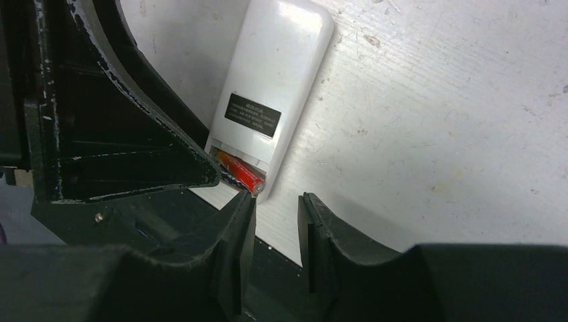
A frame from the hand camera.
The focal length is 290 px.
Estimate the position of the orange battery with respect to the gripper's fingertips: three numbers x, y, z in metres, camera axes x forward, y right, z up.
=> (0.048, -0.031, 0.017)
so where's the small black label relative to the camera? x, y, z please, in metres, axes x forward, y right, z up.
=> (0.187, -0.021, 0.030)
